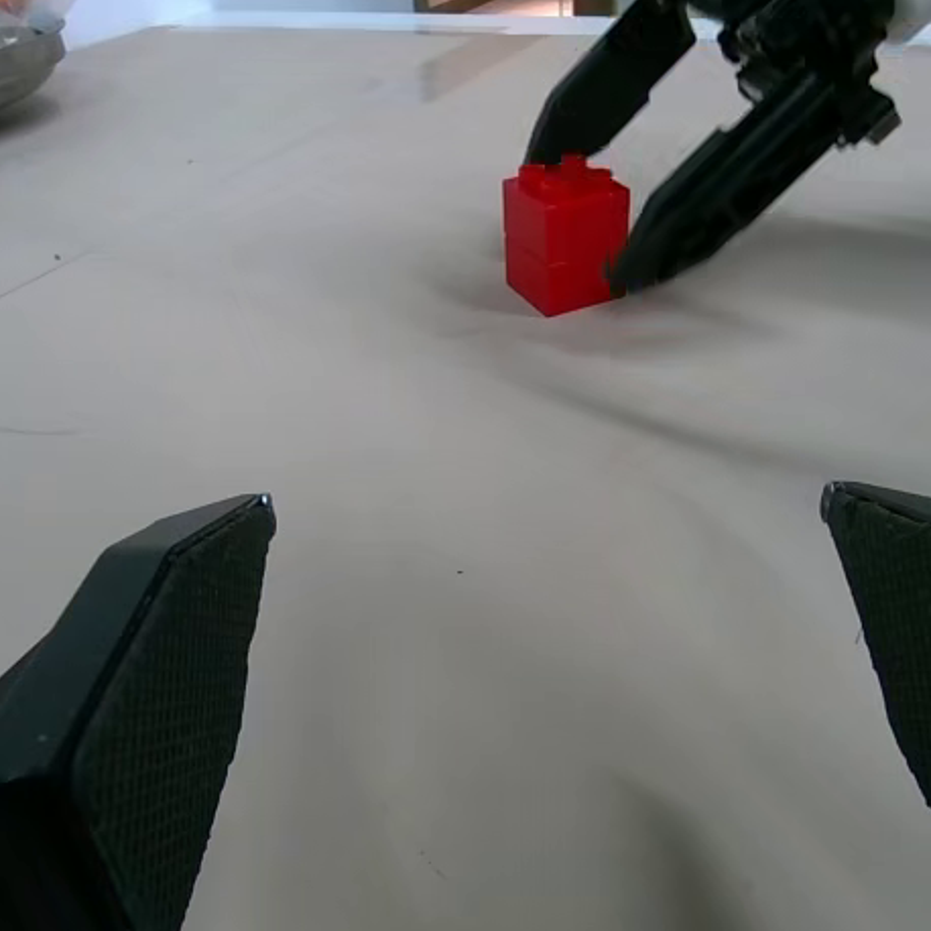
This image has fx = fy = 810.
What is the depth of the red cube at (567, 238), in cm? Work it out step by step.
Actual span ≈ 5.1 cm
Edges: (567, 155), (567, 312)
Apparent span = 312 − 155 = 157 px
Distance = focal length × actual span ÷ apparent span = 810 × 5.1 ÷ 157 = 26.3 cm
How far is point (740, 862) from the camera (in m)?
0.121
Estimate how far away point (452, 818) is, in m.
0.130
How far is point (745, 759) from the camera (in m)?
0.134
